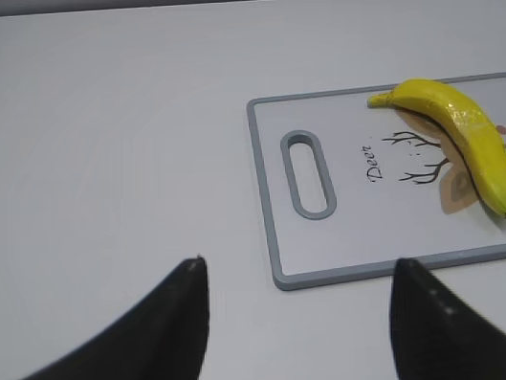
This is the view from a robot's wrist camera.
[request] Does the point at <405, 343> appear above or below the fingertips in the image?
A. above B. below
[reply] B
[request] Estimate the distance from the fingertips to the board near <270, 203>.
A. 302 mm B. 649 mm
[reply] A
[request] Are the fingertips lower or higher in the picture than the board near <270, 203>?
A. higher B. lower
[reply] B
